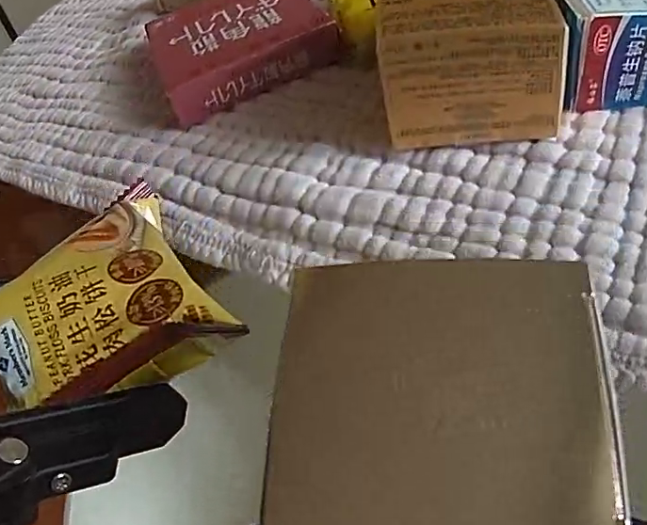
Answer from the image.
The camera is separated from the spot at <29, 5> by 1266 mm.
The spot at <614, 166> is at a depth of 179 mm.
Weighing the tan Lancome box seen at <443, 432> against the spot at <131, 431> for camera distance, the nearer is the tan Lancome box seen at <443, 432>.
